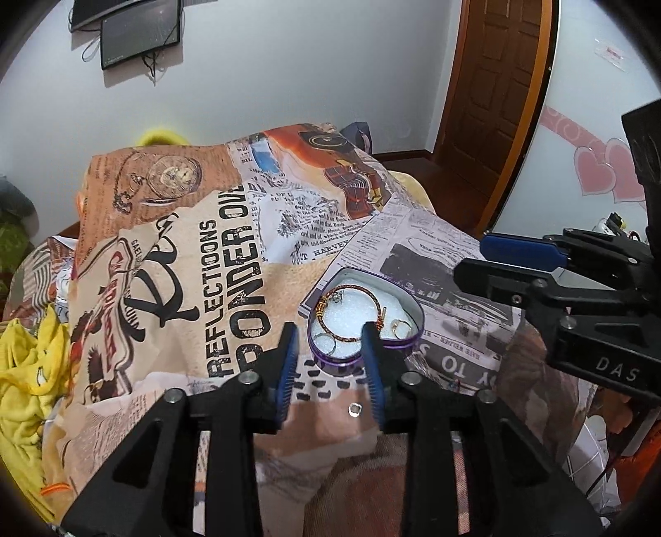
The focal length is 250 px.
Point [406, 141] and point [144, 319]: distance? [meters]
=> 2.157 m.
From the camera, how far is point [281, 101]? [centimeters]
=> 117.8 cm.
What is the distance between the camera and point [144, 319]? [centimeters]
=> 19.8 cm.
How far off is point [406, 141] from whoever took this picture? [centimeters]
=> 187.0 cm.
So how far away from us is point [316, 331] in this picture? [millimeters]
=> 211 mm.
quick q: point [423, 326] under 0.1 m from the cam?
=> Nope.
